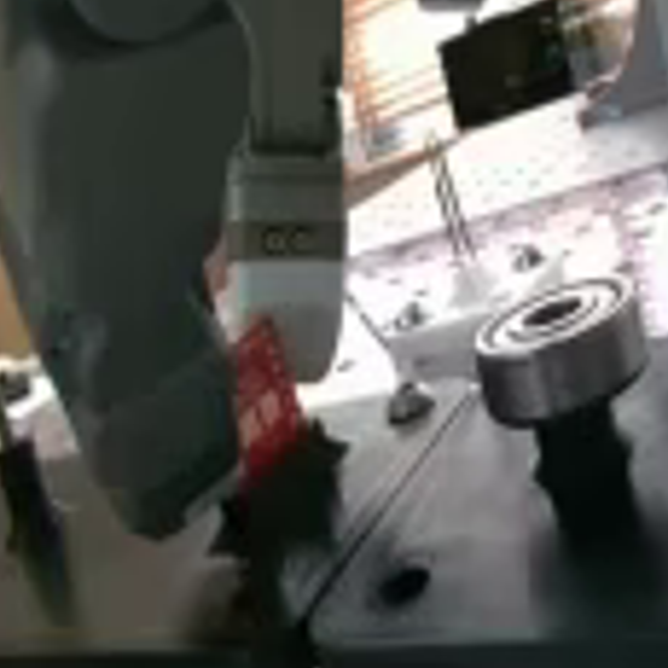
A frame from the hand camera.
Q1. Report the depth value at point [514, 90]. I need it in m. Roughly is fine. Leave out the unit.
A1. 2.46

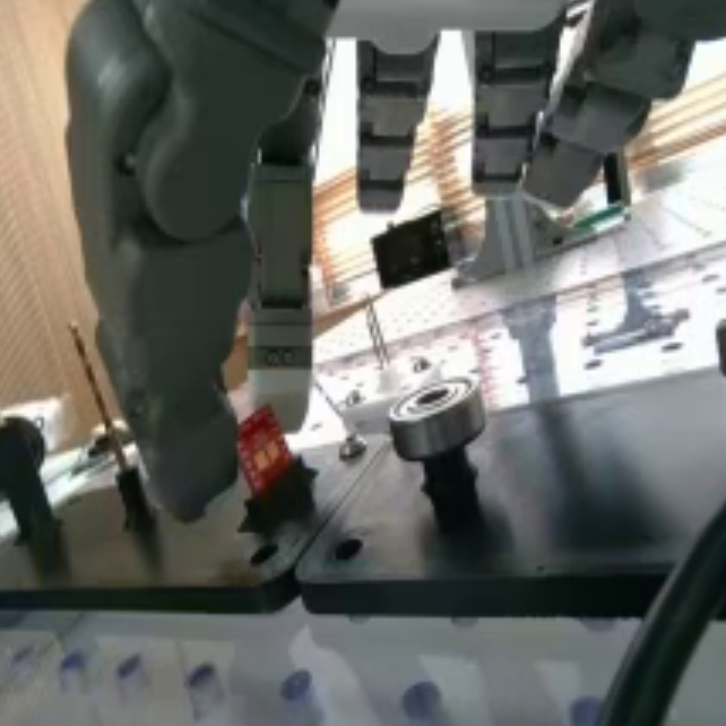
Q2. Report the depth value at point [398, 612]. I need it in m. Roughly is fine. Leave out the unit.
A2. 0.09

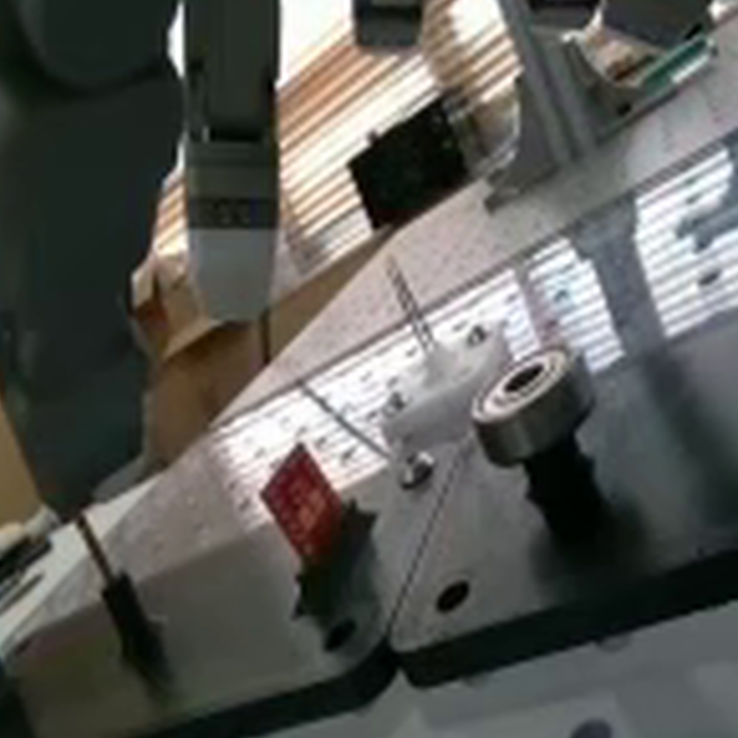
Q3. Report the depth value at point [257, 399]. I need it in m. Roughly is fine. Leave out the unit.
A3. 0.45

